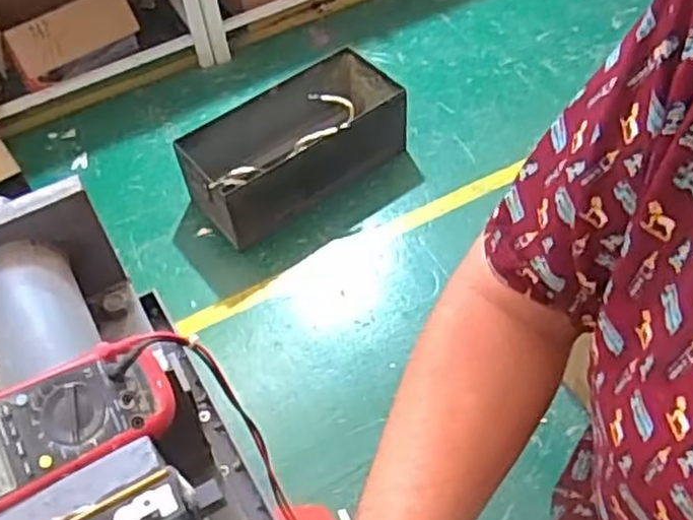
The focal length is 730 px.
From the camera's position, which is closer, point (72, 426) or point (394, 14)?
point (72, 426)

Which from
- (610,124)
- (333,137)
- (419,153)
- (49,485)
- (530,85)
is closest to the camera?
(610,124)

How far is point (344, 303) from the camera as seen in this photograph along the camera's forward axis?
1791 millimetres

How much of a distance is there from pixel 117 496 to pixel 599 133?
397 millimetres

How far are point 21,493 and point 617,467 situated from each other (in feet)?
1.330

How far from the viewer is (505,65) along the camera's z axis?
233.2 cm

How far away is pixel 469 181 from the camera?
2040 mm

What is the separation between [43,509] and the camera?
51.6 centimetres

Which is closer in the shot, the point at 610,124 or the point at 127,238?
the point at 610,124

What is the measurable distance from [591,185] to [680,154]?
68mm

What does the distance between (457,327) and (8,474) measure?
1.123 ft

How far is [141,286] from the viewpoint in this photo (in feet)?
6.000

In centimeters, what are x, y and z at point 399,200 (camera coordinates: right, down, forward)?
(14.1, -15.9, 197.0)

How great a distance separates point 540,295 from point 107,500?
0.329 m

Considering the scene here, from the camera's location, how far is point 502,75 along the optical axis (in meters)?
2.301

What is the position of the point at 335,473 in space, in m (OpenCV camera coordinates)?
(-0.023, 0.443, 1.518)

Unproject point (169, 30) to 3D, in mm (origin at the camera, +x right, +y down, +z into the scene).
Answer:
(-581, -753, 2401)

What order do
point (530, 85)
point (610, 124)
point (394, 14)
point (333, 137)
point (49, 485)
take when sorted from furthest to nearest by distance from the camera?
point (394, 14), point (530, 85), point (333, 137), point (49, 485), point (610, 124)

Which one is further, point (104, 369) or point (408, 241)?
point (408, 241)

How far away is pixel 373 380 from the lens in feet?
5.414

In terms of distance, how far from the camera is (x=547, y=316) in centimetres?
42.7

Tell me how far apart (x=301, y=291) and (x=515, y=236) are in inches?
56.34

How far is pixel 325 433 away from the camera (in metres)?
1.567
